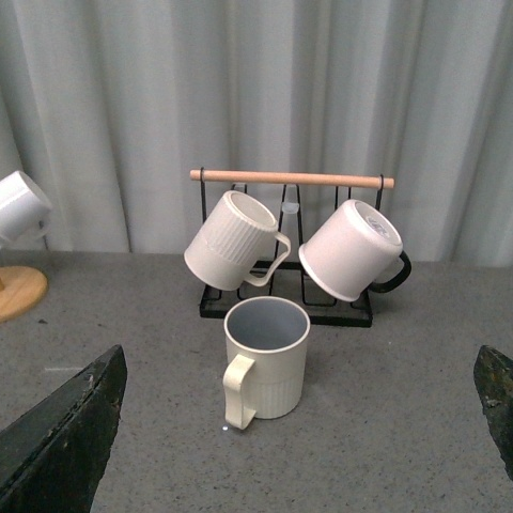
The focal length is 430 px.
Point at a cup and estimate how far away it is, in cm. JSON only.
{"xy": [267, 326], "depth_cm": 45.8}
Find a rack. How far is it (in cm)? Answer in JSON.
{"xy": [291, 282], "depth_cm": 63.5}
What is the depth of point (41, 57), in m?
0.536
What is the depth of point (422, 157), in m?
0.635
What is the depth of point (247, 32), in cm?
55.0
